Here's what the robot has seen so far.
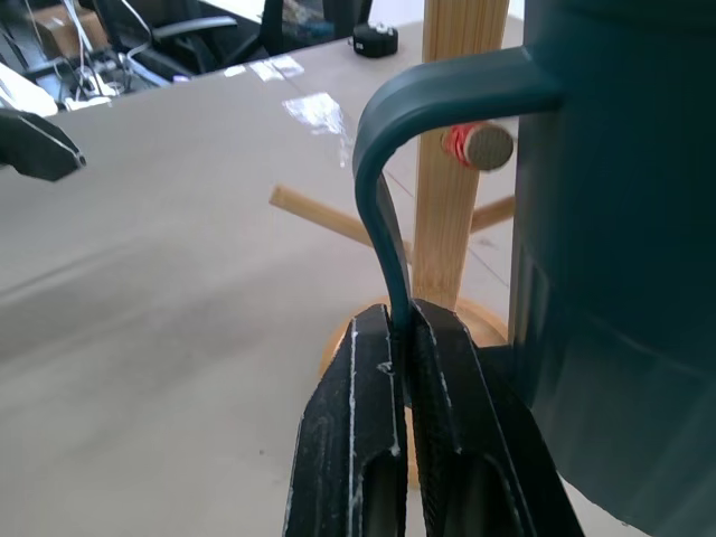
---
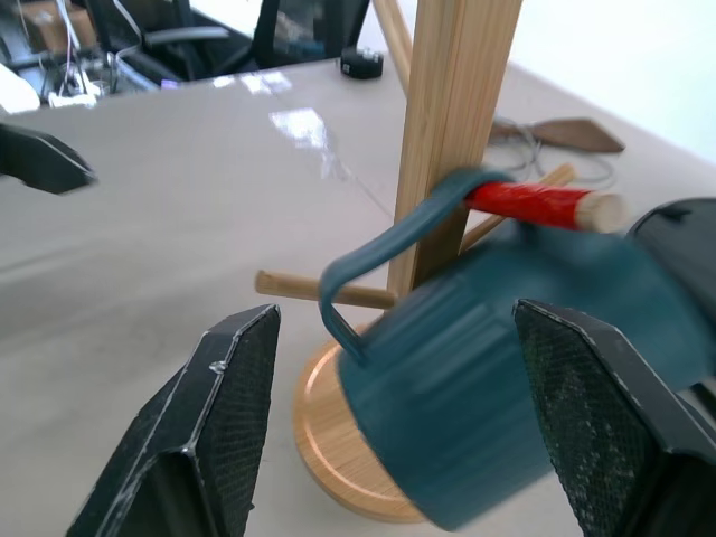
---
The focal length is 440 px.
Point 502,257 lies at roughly 14.6 centimetres from the camera.
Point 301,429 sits 25.5 centimetres from the camera.
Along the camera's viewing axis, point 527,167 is 48.3 centimetres out.
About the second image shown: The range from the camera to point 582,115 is 59.1 centimetres.
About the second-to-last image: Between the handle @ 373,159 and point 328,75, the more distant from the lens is point 328,75.
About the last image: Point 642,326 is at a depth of 12.5 centimetres.
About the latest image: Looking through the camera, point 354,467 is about 23.9 centimetres away.
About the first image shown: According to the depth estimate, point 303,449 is 6.1 centimetres from the camera.
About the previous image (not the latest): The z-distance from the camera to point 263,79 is 57.9 centimetres.
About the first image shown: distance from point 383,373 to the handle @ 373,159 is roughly 3.3 centimetres
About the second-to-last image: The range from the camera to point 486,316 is 27.9 centimetres.
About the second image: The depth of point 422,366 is 13.8 centimetres.
